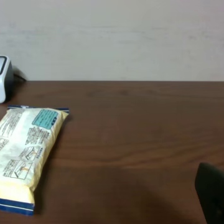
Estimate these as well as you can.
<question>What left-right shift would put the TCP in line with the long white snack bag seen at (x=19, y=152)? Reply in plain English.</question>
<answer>Something like 10.1 cm to the left.</answer>
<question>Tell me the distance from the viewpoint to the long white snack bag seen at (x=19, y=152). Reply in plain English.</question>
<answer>It's 29.1 cm away.</answer>
